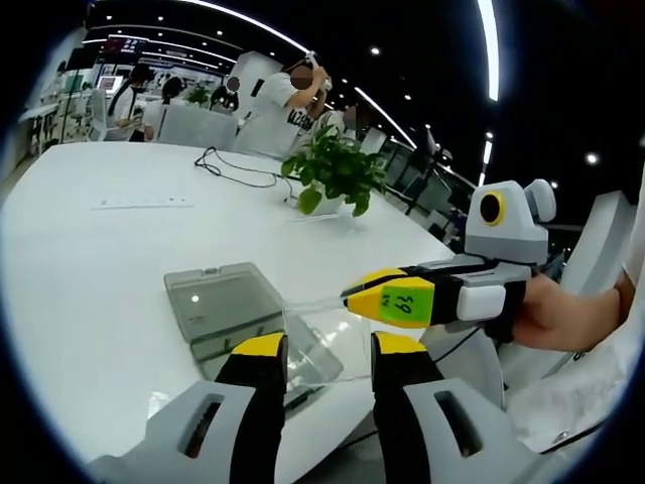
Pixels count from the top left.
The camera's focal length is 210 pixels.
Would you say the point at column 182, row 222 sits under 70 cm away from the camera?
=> Yes
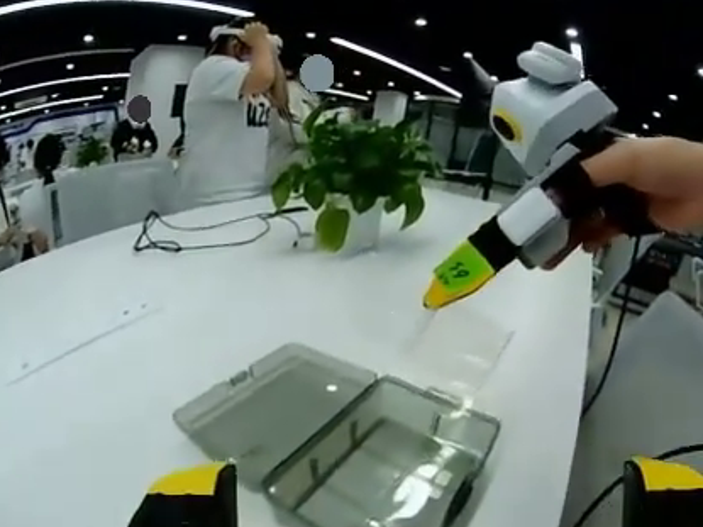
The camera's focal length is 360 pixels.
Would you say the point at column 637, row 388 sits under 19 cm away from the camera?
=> No
